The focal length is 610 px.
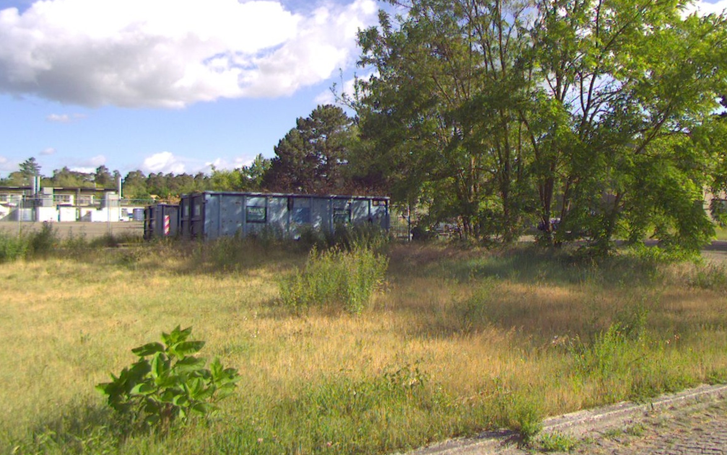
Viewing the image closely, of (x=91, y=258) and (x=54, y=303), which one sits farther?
(x=91, y=258)

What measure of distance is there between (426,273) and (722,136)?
22.1 ft

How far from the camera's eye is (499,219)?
16518 mm

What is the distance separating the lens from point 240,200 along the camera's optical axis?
18.5 meters

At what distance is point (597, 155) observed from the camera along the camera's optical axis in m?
12.0

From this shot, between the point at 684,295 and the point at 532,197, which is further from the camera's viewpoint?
the point at 532,197

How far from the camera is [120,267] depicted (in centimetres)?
1322

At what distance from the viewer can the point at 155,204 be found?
24146 millimetres

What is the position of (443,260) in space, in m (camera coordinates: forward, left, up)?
(13.62, -1.79, -0.69)

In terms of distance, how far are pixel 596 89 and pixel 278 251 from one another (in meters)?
9.24

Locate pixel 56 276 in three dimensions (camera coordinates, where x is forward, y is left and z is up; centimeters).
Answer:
(1213, 600, -92)

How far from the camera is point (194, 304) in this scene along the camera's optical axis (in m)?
9.47

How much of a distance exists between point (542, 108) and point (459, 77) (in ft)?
25.8

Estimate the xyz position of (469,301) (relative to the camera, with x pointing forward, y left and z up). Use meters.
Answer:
(7.60, -1.32, -0.88)

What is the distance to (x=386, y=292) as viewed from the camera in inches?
405

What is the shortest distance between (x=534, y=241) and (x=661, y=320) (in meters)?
8.34

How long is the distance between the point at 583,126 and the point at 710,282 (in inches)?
179

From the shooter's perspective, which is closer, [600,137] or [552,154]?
[600,137]

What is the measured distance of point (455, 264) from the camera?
1314 cm

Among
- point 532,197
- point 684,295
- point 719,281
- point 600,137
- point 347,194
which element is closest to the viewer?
point 684,295

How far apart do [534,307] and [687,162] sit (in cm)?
710

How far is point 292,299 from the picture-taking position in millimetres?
8560

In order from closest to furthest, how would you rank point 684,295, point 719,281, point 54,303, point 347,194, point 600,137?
1. point 54,303
2. point 684,295
3. point 719,281
4. point 600,137
5. point 347,194
